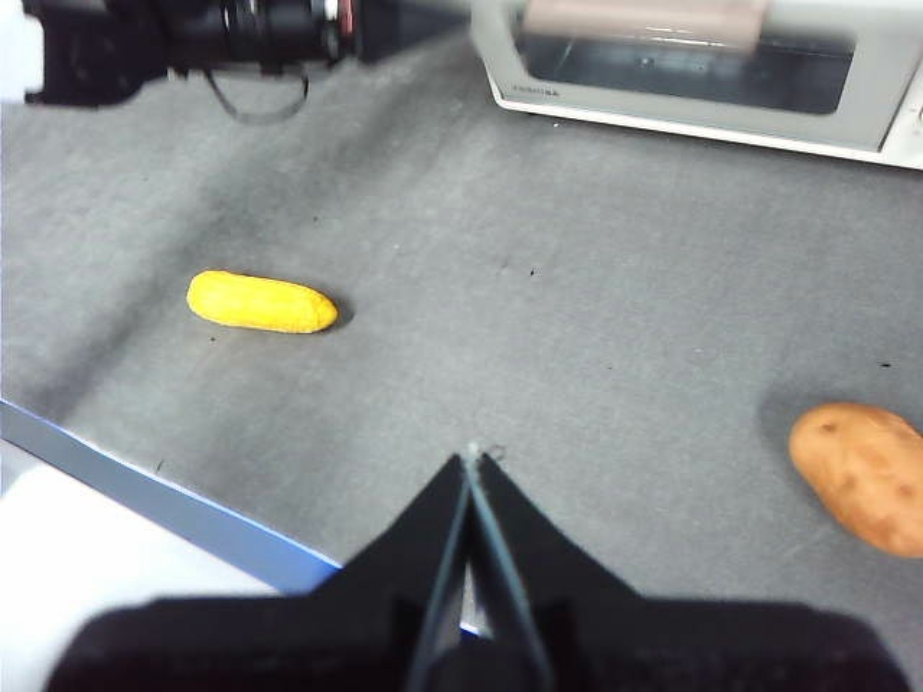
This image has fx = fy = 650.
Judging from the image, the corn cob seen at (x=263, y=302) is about 5.2 inches long.
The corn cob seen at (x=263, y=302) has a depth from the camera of 20.3 inches.
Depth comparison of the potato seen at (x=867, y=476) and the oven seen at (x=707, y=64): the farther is the oven.
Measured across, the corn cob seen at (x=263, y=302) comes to 1.6 inches.
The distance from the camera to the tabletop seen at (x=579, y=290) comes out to 19.6 inches.
